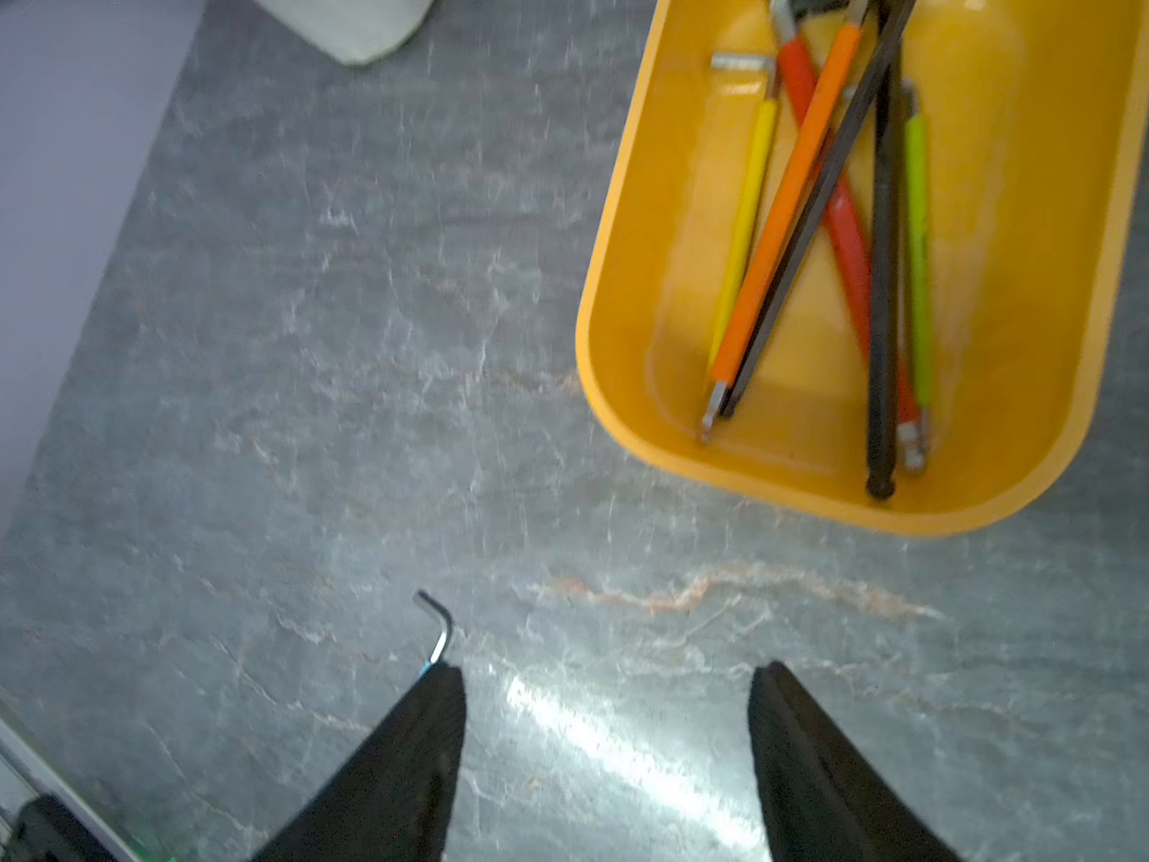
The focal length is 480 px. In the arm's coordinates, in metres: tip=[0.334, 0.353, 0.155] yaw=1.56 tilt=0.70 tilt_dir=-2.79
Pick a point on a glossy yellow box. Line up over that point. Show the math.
Glossy yellow box: at (1031, 73)
Going straight down, the gripper lands at: (685, 595)
Offset right in the image ≈ 0.155 m
Offset up in the image ≈ 0.210 m
Image right, in the arm's axes = (cos(yaw), sin(yaw)) = (cos(1.56), sin(1.56)) = (0.011, 1.000)
Image up, in the arm's axes = (-sin(yaw), cos(yaw)) = (-1.000, 0.011)
Move = offset right × image right + offset up × image up = 0.155 × (0.011, 1.000) + 0.210 × (-1.000, 0.011) = (-0.208, 0.157) m
Goal = tip + move = (0.334, 0.353) + (-0.208, 0.157) = (0.126, 0.510) m
Distance to move = √((-0.208)² + 0.157²) = 0.261 m
Lined up to begin with (within 0.02 m)? 0.261 ≥ 0.02, so no
